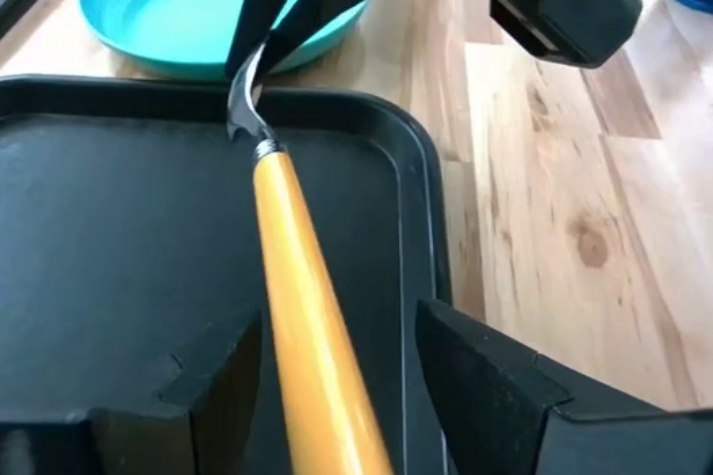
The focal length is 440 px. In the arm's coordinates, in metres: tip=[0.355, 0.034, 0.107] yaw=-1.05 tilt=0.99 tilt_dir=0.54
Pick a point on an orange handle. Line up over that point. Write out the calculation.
Orange handle: pixel (309, 321)
Spot straight below the gripper: (334, 434)
Error right in the picture: about -0.008 m
Error up in the picture: about -0.014 m, after correcting for the viewing angle (in raw pixels, the point is above the landing spot)
Picture right, in the arm's axes = (cos(yaw), sin(yaw)) = (cos(-1.05), sin(-1.05)) = (0.498, -0.867)
Picture up, in the arm's axes = (-sin(yaw), cos(yaw)) = (0.867, 0.498)
Move = error right * picture right + error up * picture up = -0.008 * (0.498, -0.867) + (-0.014) * (0.867, 0.498) = (-0.016, 0.000) m
Goal = tip + move = (0.355, 0.034) + (-0.016, 0.000) = (0.339, 0.034) m
Distance to move = sqrt((-0.016)^2 + 0.000^2) = 0.016 m
Lined up already (within 0.02 m)? 0.016 < 0.02, so yes
